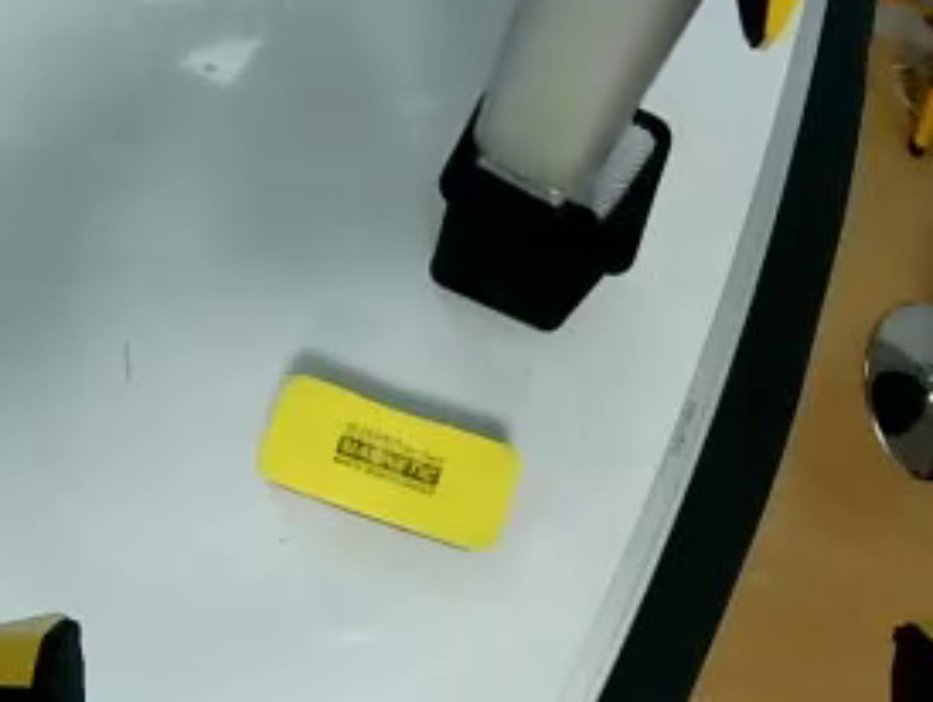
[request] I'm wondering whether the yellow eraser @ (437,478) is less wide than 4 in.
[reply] yes
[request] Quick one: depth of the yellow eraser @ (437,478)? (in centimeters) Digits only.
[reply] 30.3
